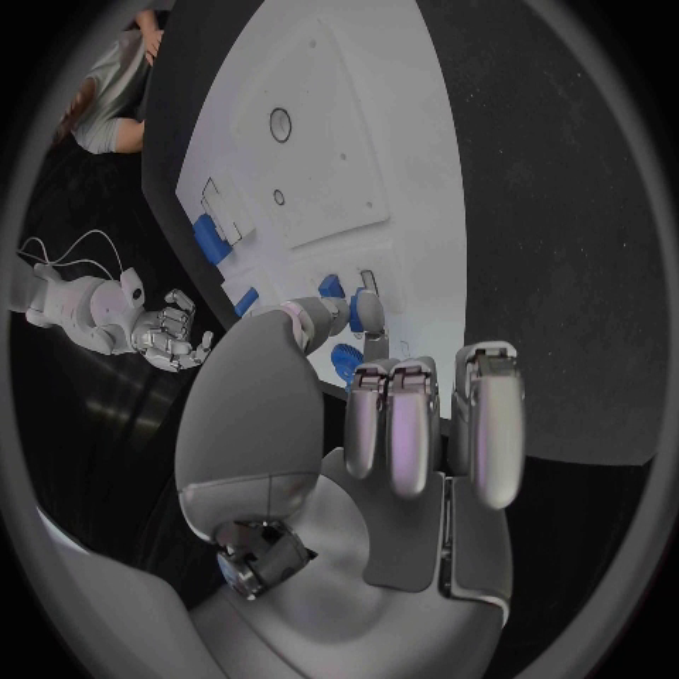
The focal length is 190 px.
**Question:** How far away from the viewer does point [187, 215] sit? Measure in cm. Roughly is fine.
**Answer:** around 25 cm

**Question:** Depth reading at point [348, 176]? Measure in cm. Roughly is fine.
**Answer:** around 11 cm

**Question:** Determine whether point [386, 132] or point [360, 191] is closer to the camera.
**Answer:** point [386, 132]

